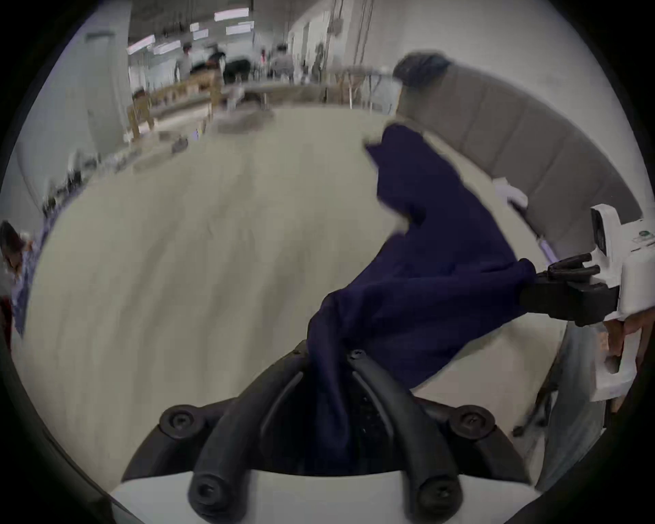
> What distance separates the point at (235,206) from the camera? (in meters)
0.215 m
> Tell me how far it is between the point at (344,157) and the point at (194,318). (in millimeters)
330 mm
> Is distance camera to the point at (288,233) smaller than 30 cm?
yes
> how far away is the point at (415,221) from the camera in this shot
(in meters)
0.236 m
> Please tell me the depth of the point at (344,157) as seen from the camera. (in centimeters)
31.6 cm
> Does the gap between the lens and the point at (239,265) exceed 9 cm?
yes
